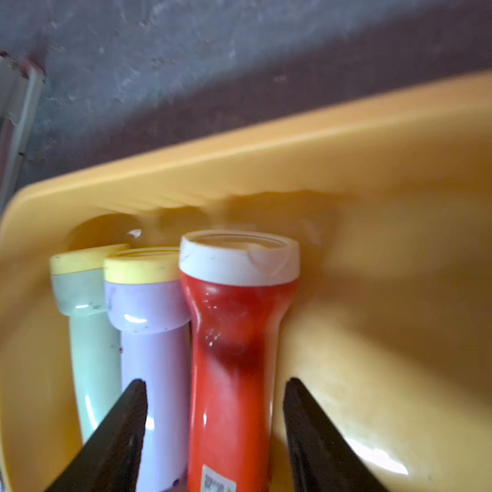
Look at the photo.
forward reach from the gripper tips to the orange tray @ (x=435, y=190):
30 millimeters
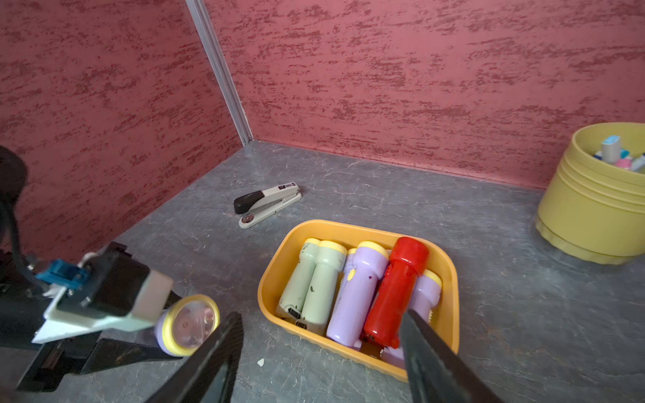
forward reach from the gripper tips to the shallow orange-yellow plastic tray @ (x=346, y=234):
245 millimeters
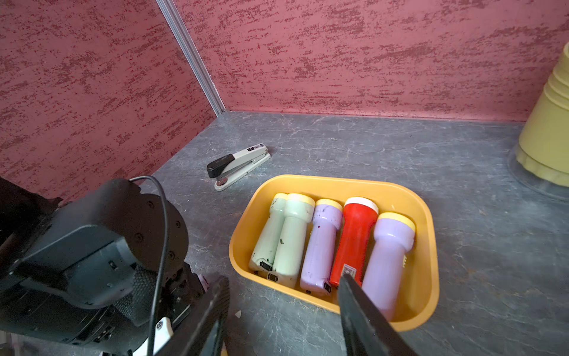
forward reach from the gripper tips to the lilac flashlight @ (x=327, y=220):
169 millimeters
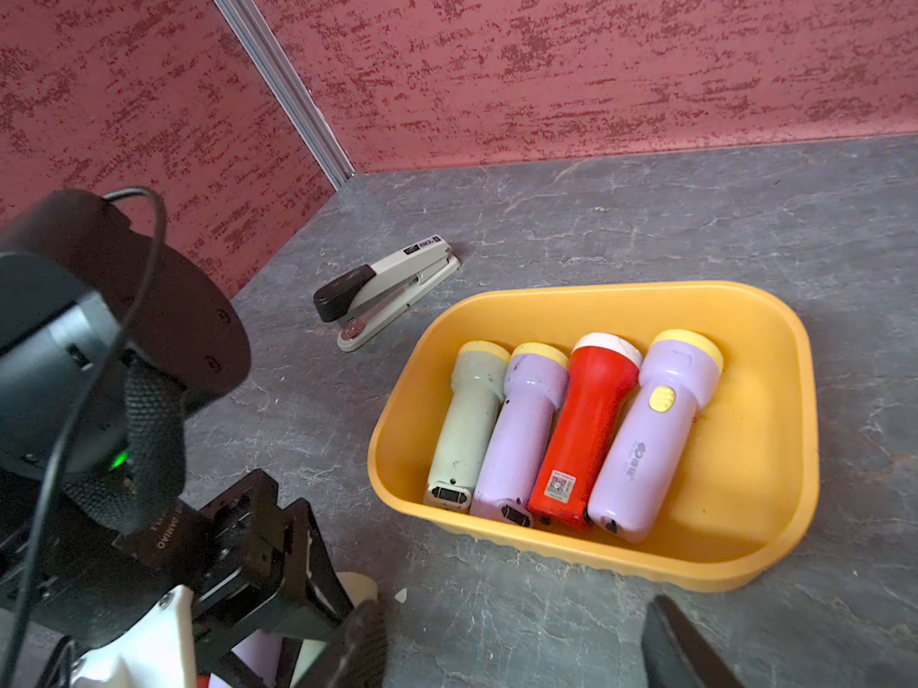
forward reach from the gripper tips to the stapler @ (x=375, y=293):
382 millimeters
